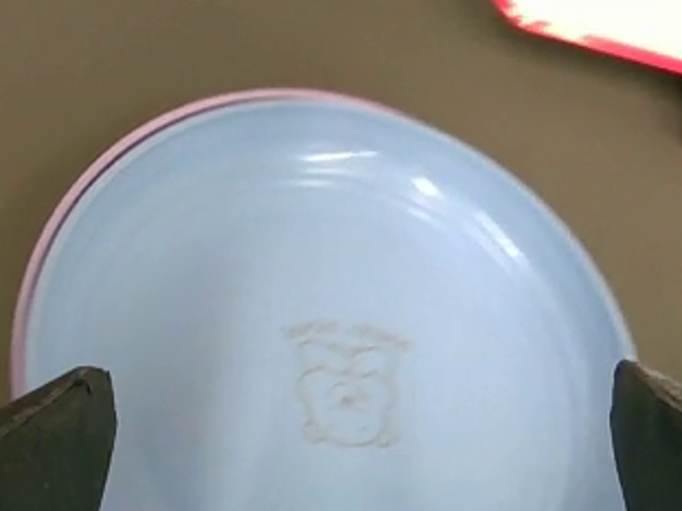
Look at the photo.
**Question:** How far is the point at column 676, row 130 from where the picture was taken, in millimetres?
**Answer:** About 394 mm from the camera.

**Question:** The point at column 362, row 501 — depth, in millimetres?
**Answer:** Maybe 290 mm.

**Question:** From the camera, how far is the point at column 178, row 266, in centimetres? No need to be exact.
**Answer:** Depth: 30 cm.

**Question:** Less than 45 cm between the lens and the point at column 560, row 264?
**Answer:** yes

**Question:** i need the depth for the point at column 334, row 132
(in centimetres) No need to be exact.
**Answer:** Roughly 32 cm from the viewpoint.

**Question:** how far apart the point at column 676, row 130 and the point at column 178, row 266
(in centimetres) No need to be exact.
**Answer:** The distance is about 24 cm.

